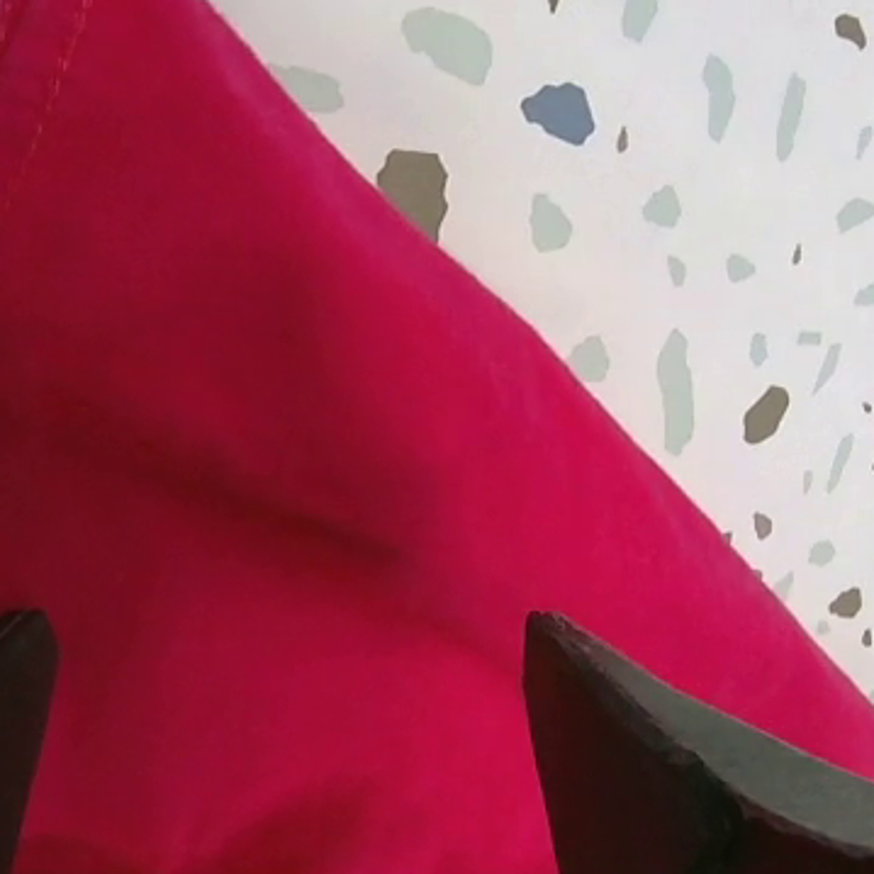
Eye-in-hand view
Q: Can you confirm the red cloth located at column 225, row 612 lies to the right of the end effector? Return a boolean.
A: false
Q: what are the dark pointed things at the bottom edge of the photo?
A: they look like the jaws of the gripper.
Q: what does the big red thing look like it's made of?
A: woven fabric
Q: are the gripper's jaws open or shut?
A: the jaws are open, with a wide gap between them.
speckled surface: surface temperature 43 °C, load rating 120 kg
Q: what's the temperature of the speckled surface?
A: 43 °C
